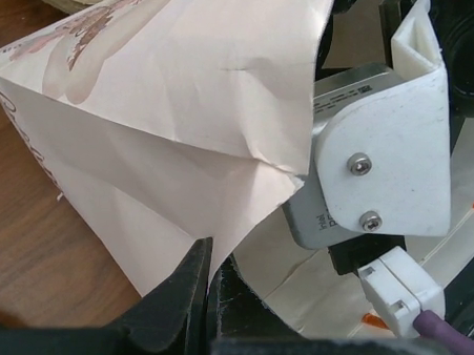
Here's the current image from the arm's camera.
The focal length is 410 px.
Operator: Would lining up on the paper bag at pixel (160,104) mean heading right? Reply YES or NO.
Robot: NO
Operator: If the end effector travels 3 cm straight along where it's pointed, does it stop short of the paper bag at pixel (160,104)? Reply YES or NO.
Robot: NO
